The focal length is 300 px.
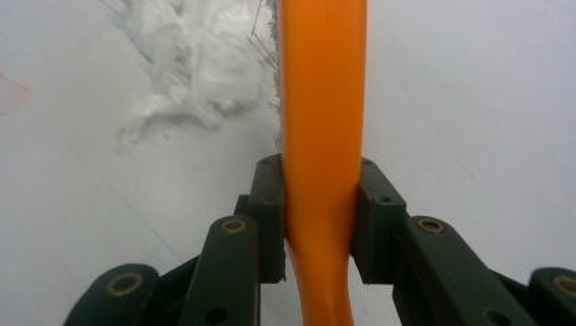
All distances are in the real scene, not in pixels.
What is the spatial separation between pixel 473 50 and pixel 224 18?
18.7 centimetres

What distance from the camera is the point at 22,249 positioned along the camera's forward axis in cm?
16.5

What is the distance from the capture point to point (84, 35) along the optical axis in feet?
0.73

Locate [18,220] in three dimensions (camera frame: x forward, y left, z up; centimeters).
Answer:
(17.1, 15.7, -3.4)

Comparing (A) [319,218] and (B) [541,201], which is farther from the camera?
(B) [541,201]

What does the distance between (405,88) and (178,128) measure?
0.15 meters

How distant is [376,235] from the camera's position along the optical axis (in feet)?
0.25

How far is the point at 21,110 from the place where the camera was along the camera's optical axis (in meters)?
0.20

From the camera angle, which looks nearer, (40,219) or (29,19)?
(40,219)

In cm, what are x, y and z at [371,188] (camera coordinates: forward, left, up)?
(8.3, -2.4, -0.7)

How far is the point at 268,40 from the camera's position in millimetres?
217

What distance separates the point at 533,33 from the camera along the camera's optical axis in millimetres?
219

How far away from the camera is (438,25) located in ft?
0.73

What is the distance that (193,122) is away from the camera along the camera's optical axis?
19.4cm

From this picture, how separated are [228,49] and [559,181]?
231 millimetres

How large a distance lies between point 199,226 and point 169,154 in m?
0.05

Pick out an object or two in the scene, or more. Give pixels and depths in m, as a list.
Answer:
- tissue [186, 72]: 0.209 m
- handle [324, 122]: 0.079 m

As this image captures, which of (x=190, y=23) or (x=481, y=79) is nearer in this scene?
(x=481, y=79)
